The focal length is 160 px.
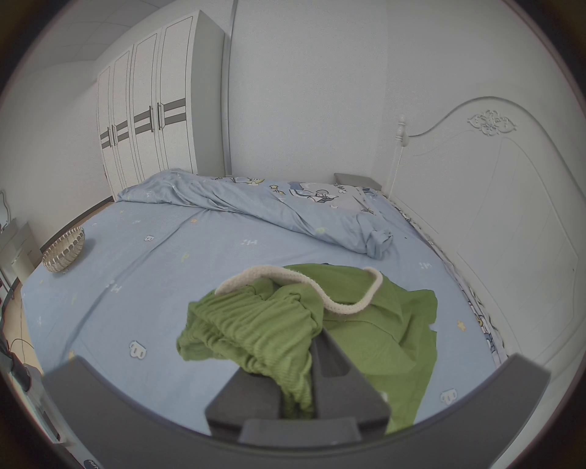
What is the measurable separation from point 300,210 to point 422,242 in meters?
0.533

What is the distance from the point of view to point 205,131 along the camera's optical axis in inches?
44.46

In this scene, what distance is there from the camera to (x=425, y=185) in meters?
0.645

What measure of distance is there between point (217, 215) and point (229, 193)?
114mm

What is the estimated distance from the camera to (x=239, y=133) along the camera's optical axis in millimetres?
1421

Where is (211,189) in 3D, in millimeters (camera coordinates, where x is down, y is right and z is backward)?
(-227, -396, -715)

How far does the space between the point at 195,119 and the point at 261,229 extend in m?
1.187

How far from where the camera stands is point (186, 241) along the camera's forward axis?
48.8 cm

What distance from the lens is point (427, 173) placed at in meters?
0.617

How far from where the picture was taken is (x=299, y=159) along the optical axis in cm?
151.7

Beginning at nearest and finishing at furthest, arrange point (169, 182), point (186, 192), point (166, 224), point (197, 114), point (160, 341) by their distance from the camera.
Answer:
point (160, 341) < point (166, 224) < point (186, 192) < point (169, 182) < point (197, 114)

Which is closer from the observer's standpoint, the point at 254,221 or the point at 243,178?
the point at 254,221

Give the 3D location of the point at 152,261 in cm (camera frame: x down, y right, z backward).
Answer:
(8.1, -43.4, -39.0)

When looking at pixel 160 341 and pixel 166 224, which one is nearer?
pixel 160 341

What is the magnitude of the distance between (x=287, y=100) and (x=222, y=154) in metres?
0.854

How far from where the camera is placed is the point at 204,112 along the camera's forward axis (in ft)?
3.410

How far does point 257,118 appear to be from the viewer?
4.361ft

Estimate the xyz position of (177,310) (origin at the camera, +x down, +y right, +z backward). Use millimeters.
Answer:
(166, -253, -284)

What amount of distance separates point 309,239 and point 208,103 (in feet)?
4.978

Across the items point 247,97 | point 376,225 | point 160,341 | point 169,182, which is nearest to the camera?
point 160,341

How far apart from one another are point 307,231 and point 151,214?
0.780 m

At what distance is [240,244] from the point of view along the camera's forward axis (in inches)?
19.51

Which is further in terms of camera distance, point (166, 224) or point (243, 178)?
point (243, 178)
